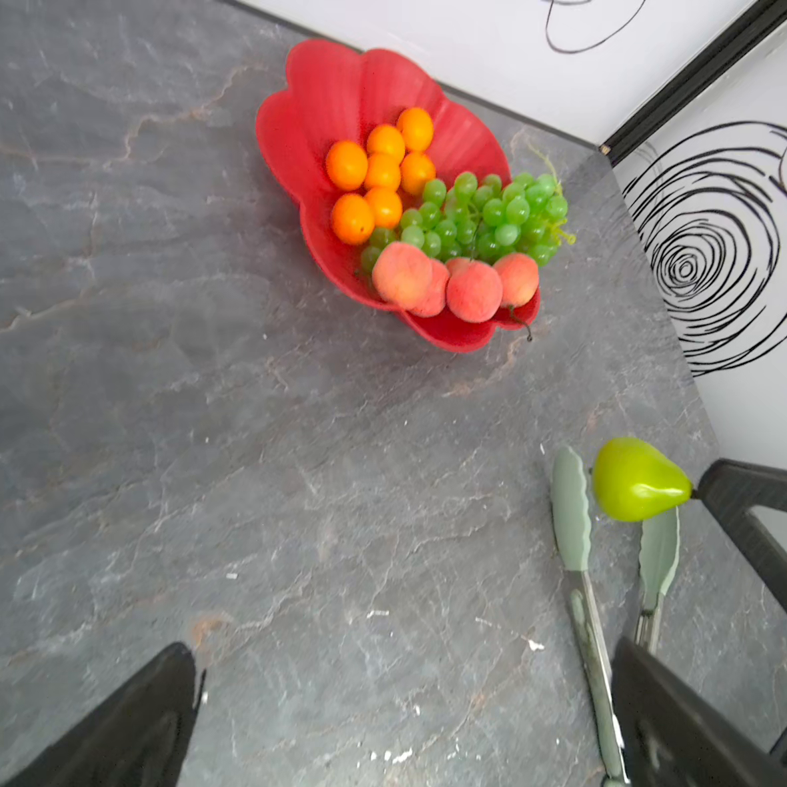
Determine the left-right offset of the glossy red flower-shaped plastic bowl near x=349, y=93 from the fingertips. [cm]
4.0 cm to the left
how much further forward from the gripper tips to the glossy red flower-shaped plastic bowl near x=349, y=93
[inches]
~14.4 in
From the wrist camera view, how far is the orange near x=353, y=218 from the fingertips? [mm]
~299 mm
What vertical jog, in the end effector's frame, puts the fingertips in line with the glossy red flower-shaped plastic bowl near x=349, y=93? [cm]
13.7 cm up
